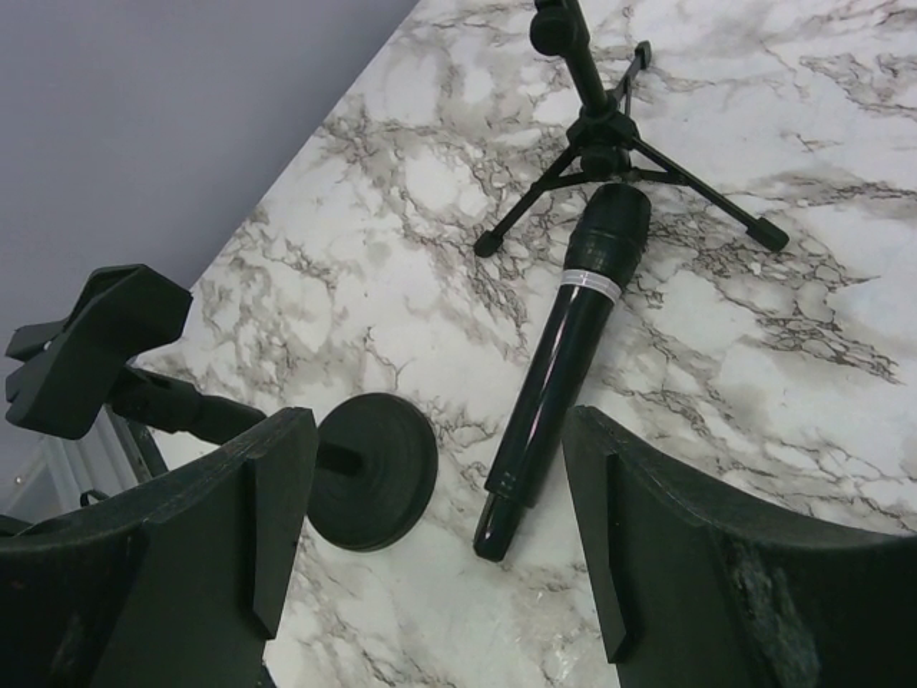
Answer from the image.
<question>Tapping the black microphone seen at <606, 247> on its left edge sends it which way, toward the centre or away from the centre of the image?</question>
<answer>away from the centre</answer>
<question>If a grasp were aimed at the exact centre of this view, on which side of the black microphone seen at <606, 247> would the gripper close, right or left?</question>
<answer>left</answer>
